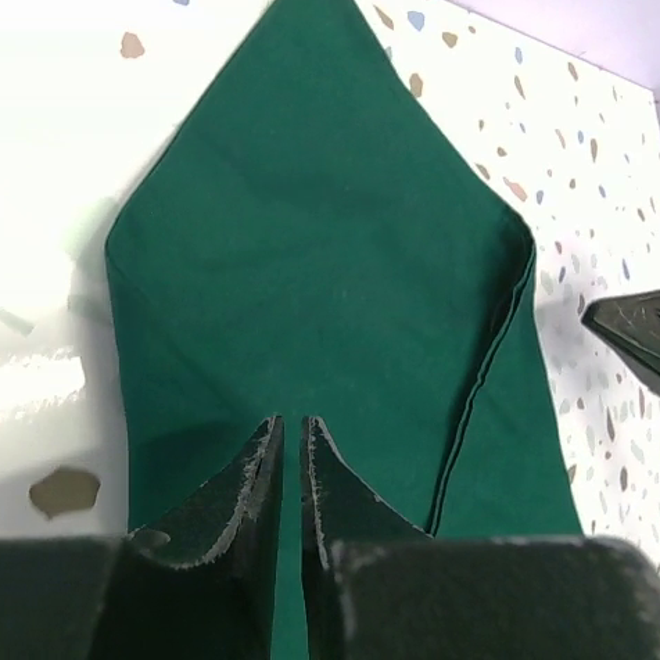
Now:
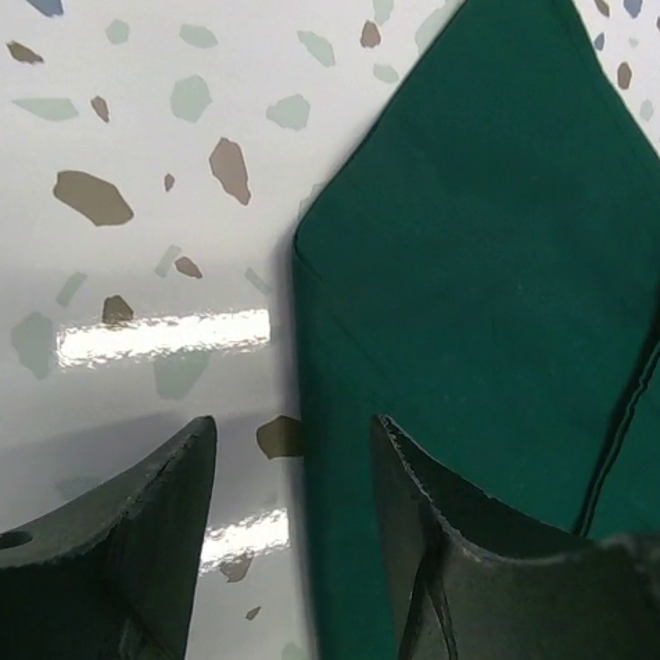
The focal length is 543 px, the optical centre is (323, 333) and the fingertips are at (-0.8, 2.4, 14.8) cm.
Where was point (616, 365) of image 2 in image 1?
[450, 363]
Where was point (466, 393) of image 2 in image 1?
[292, 408]
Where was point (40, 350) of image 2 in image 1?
out of view
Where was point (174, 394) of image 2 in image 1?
out of view
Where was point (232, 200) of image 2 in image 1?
out of view
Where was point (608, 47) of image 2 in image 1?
[397, 59]
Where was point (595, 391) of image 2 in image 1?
[432, 391]
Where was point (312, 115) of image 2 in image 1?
[67, 133]
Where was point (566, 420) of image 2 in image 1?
[405, 423]
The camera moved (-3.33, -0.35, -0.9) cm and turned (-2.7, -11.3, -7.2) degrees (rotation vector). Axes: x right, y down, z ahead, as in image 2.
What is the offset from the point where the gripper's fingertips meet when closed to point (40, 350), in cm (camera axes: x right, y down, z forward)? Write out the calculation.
Same point in image 1: out of view, so can't triangulate
Depth by eye: about 14.1 cm
Right of the camera = (x - centre x) * depth / focal length = (40 - 323) * 14.1 / 543 = -7.3 cm
Down from the camera = (y - centre y) * depth / focal length = (350 - 333) * 14.1 / 543 = 0.4 cm
Offset = (right, down, depth) - fingertips = (-7.3, 0.4, 14.1) - (-0.8, 2.4, 14.8) = (-6.5, -2.0, -0.7) cm
Would the fingertips close on that exact spot? no
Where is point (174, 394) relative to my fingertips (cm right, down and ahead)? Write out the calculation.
Same point in image 1: out of view, so can't triangulate
Depth by eye: about 15.8 cm
Right of the camera = (x - centre x) * depth / focal length = (174 - 323) * 15.8 / 543 = -4.3 cm
Down from the camera = (y - centre y) * depth / focal length = (394 - 333) * 15.8 / 543 = 1.8 cm
Offset = (right, down, depth) - fingertips = (-4.3, 1.8, 15.8) - (-0.8, 2.4, 14.8) = (-3.5, -0.6, 1.0) cm
Would the fingertips close on that exact spot? maybe
